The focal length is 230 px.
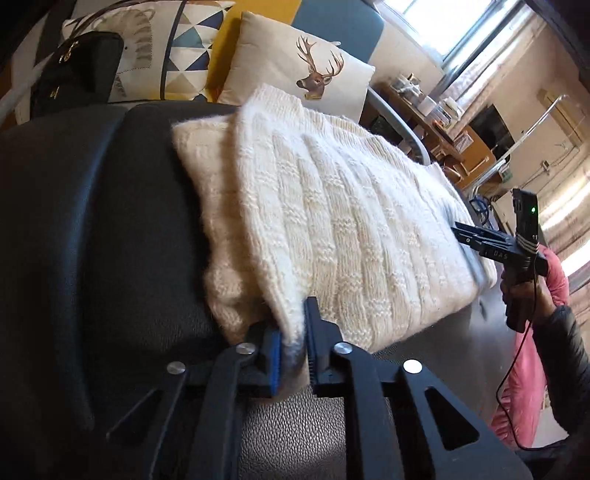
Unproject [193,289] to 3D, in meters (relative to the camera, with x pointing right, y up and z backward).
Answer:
(-0.053, -0.024, -0.113)

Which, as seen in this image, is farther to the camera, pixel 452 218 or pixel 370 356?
pixel 452 218

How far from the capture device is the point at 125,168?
131mm

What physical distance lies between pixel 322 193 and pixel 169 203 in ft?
0.336

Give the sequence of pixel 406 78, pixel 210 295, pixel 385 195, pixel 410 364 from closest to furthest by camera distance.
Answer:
pixel 410 364 < pixel 210 295 < pixel 385 195 < pixel 406 78

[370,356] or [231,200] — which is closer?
[370,356]

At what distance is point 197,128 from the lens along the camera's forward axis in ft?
0.457

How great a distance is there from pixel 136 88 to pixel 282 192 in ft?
1.887

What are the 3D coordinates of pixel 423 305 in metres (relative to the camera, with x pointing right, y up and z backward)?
(0.101, -0.046, -0.146)

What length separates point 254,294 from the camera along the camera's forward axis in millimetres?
108

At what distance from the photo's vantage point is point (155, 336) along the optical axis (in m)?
0.094

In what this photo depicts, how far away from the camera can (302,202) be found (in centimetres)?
13.8

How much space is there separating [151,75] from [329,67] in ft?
1.668

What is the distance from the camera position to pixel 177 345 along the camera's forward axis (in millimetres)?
96

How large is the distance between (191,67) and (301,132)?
474 mm

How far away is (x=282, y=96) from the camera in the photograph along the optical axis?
0.200 m

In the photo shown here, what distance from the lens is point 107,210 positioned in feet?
0.369

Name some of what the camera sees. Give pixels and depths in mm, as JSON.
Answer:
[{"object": "sweater", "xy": [332, 222], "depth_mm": 141}]
